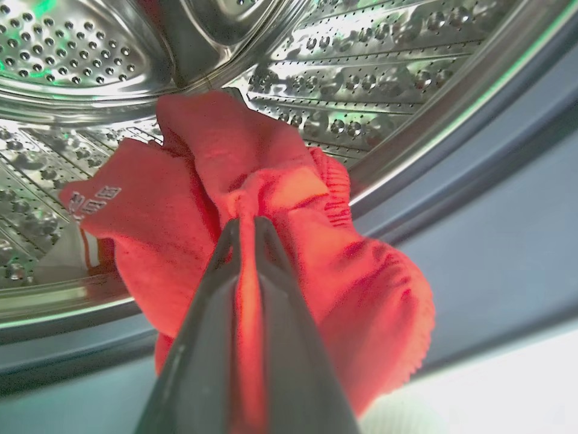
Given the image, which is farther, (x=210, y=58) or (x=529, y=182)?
(x=210, y=58)

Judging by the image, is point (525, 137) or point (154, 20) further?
point (154, 20)

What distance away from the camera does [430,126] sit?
153mm

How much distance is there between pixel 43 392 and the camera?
4.50 inches

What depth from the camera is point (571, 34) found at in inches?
4.30

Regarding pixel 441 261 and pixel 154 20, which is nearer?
pixel 441 261

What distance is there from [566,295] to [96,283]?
0.208 metres

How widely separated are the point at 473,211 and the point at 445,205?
0.011m

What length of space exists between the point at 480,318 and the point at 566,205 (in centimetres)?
5.2

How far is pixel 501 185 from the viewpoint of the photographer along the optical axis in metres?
0.126

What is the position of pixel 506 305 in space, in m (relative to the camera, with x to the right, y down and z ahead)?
(0.083, 0.034, 0.122)

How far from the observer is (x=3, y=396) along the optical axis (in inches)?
4.15

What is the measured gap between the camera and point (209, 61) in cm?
34.4

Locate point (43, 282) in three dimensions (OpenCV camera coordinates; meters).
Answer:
(-0.136, 0.037, 0.149)

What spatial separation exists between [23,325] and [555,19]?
257 millimetres

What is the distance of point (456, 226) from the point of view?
0.137 meters

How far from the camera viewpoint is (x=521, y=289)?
0.119 m
